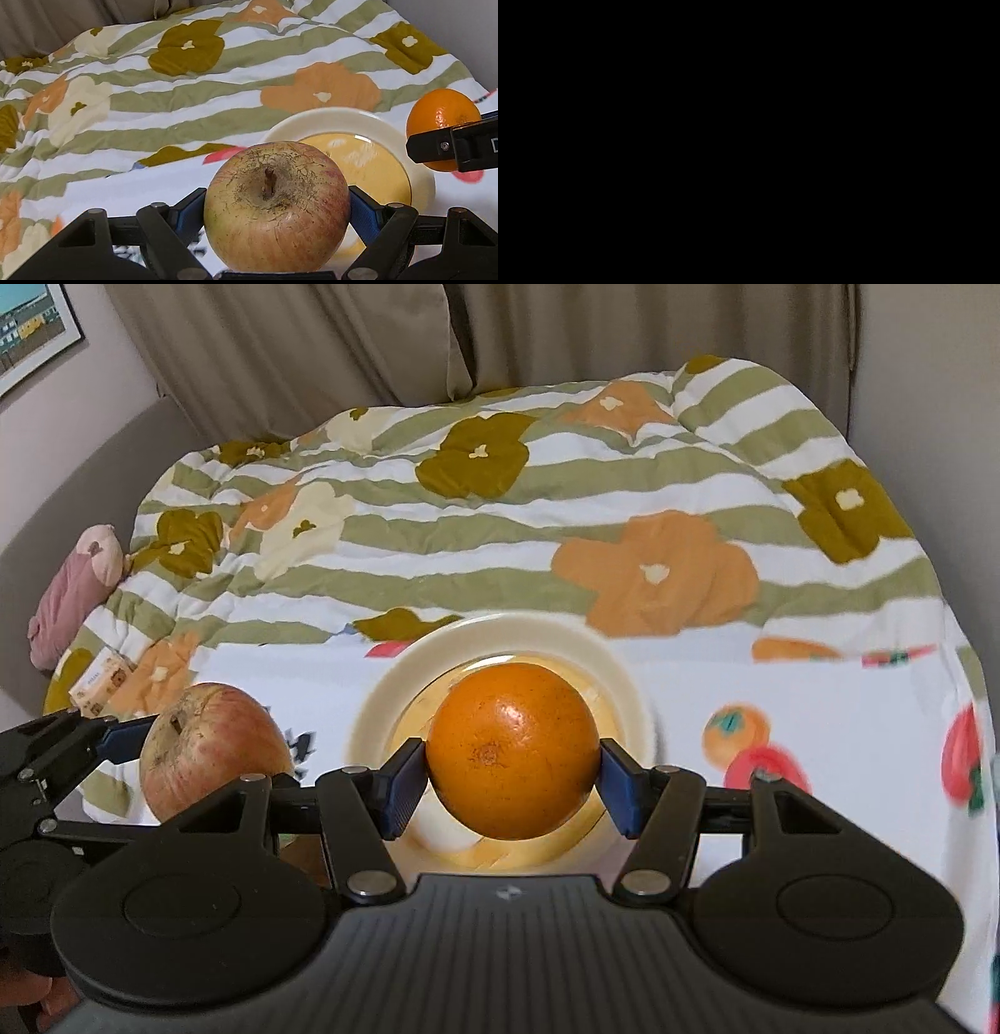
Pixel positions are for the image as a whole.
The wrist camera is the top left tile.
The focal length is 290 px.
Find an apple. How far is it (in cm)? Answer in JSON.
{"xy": [276, 206], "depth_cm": 11.2}
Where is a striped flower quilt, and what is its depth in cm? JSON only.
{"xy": [189, 59], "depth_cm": 82.7}
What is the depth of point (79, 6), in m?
0.96
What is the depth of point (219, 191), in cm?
12.2
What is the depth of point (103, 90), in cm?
75.6
